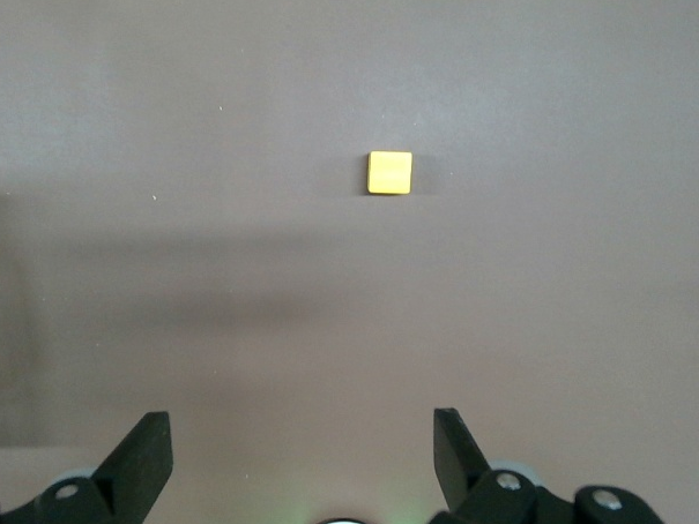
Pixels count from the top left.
1. Sideways, where's the block at (389, 166) compared to the fingertips, in inches?
Right 3.3 inches.
2. Per the end effector's camera, does it need to go up or down to point at the block at (389, 166)?
Up.
3. how far ahead of the gripper tips is the block at (389, 166) along its axis
[inches]
15.5 inches.
